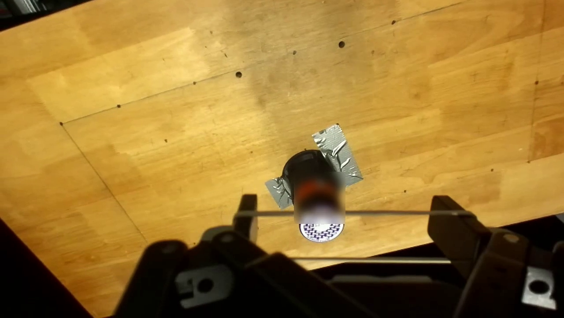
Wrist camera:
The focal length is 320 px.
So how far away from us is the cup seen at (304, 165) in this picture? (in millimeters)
The cup seen at (304, 165) has a depth from the camera of 543 mm.
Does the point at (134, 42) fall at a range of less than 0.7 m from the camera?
yes
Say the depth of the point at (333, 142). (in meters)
The camera is separated from the point at (333, 142) by 0.556 m.
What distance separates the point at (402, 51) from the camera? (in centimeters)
The estimated depth of the point at (402, 51) from the camera is 48.3 cm.
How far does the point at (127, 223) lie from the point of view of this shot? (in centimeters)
The camera is separated from the point at (127, 223) by 64.7 cm.
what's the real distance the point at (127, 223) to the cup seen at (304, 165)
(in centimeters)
The actual distance between the point at (127, 223) and the cup seen at (304, 165) is close to 38.1 cm.
